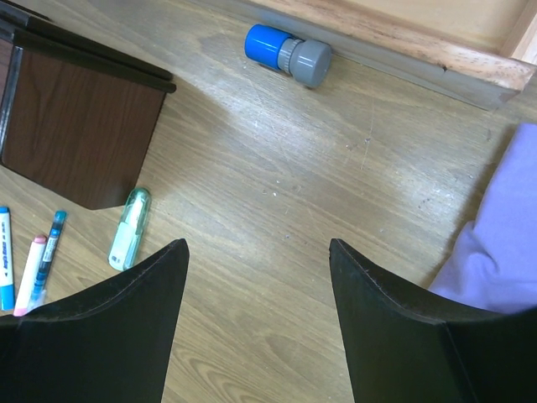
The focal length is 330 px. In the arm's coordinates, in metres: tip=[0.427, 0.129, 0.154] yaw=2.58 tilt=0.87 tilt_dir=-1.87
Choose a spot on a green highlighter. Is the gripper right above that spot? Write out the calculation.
Green highlighter: at (123, 251)
Going straight down, the gripper lands at: (311, 219)
Gap right in the picture ~ -0.184 m
Gap up in the picture ~ -0.032 m
Picture right, in the arm's axes = (cos(yaw), sin(yaw)) = (cos(2.58), sin(2.58)) = (-0.846, 0.533)
Picture up, in the arm's axes = (-sin(yaw), cos(yaw)) = (-0.533, -0.846)
Move = gap right * picture right + gap up * picture up = -0.184 * (-0.846, 0.533) + (-0.032) * (-0.533, -0.846) = (0.173, -0.071) m
New position = tip + move = (0.427, 0.129) + (0.173, -0.071) = (0.600, 0.058) m
Distance to move = sqrt(0.173**2 + (-0.071)**2) = 0.187 m
Lined up (within 0.02 m)? 0.187 >= 0.02, so no
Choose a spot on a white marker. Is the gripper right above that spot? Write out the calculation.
White marker: at (38, 247)
Going straight down, the gripper lands at: (311, 219)
Gap right in the picture ~ -0.308 m
Gap up in the picture ~ -0.034 m
Picture right, in the arm's axes = (cos(yaw), sin(yaw)) = (cos(2.58), sin(2.58)) = (-0.846, 0.533)
Picture up, in the arm's axes = (-sin(yaw), cos(yaw)) = (-0.533, -0.846)
Move = gap right * picture right + gap up * picture up = -0.308 * (-0.846, 0.533) + (-0.034) * (-0.533, -0.846) = (0.279, -0.135) m
New position = tip + move = (0.427, 0.129) + (0.279, -0.135) = (0.706, -0.006) m
Distance to move = sqrt(0.279**2 + (-0.135)**2) = 0.310 m
Lined up (within 0.02 m)? 0.310 >= 0.02, so no
